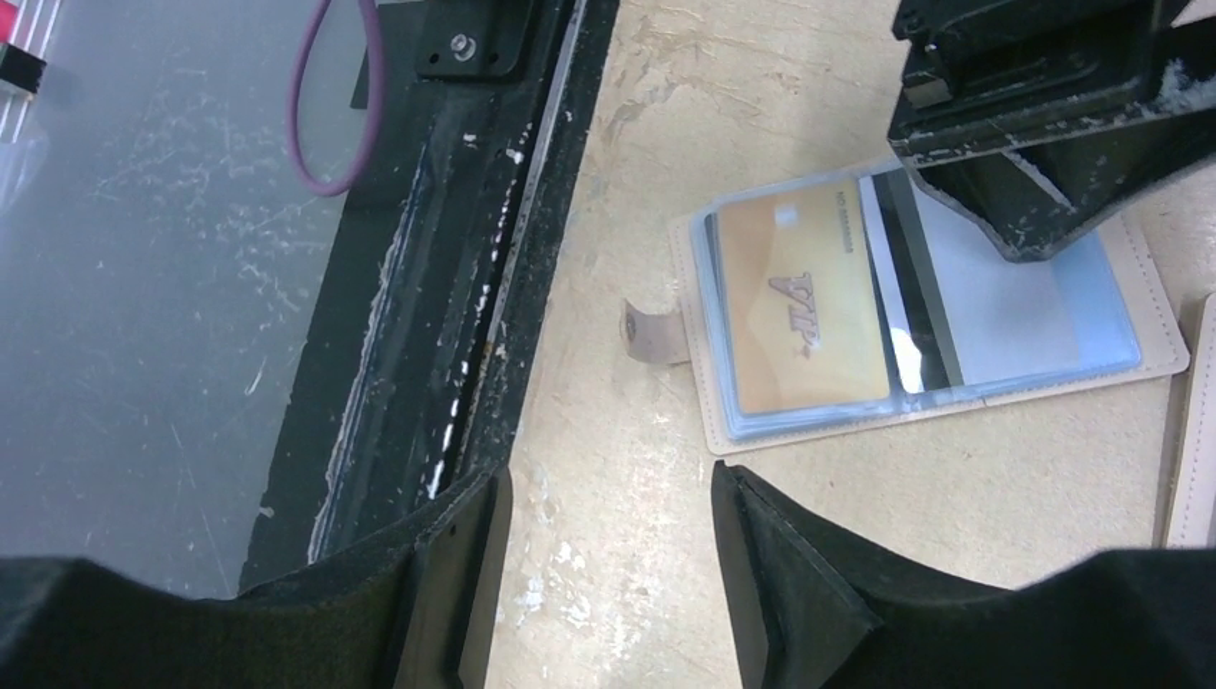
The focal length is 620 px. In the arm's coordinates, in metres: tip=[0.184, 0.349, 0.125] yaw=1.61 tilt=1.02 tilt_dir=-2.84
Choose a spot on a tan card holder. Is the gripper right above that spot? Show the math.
Tan card holder: pixel (651, 333)
Going straight down, the gripper lands at: (723, 501)
Offset right in the image ≈ -0.027 m
Offset up in the image ≈ 0.071 m
Image right, in the arm's axes = (cos(yaw), sin(yaw)) = (cos(1.61), sin(1.61)) = (-0.039, 0.999)
Image up, in the arm's axes = (-sin(yaw), cos(yaw)) = (-0.999, -0.039)
Move = offset right × image right + offset up × image up = -0.027 × (-0.039, 0.999) + 0.071 × (-0.999, -0.039) = (-0.070, -0.030) m
Target = tip + move = (0.184, 0.349) + (-0.070, -0.030) = (0.114, 0.319) m
Length of the move = √((-0.070)² + (-0.030)²) = 0.076 m
Lined up (within 0.02 m)? 0.076 ≥ 0.02, so no
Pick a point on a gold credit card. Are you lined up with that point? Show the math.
Gold credit card: pixel (799, 300)
Going straight down, the gripper lands at: (723, 501)
Offset right in the image ≈ 0.037 m
Offset up in the image ≈ 0.075 m
Image right, in the arm's axes = (cos(yaw), sin(yaw)) = (cos(1.61), sin(1.61)) = (-0.039, 0.999)
Image up, in the arm's axes = (-sin(yaw), cos(yaw)) = (-0.999, -0.039)
Move = offset right × image right + offset up × image up = 0.037 × (-0.039, 0.999) + 0.075 × (-0.999, -0.039) = (-0.076, 0.034) m
Target = tip + move = (0.184, 0.349) + (-0.076, 0.034) = (0.108, 0.383) m
Length of the move = √((-0.076)² + 0.034²) = 0.083 m
Lined up (within 0.02 m)? 0.083 ≥ 0.02, so no
